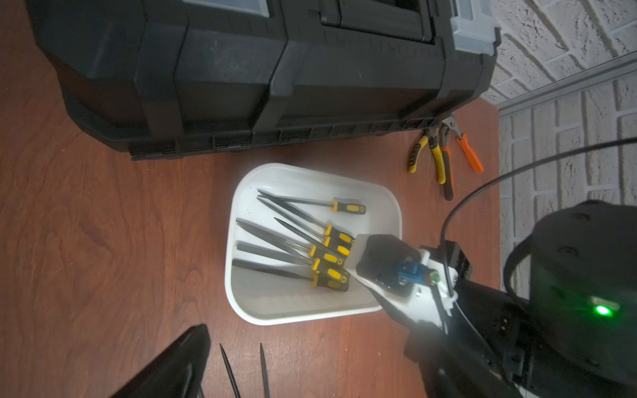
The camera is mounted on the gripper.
1. From where this photo was taken, how far away is the spot at (158,312), in centimeters?
~24.7 cm
2. Which object has the greater depth, the spot at (277,226) or the spot at (154,292)?
The spot at (277,226)
3. What's the camera's distance to the spot at (221,282), in centimeters?
~27.9 cm
4. How far away from the viewer does the spot at (490,224) sit, in centimeters?
~59.6 cm
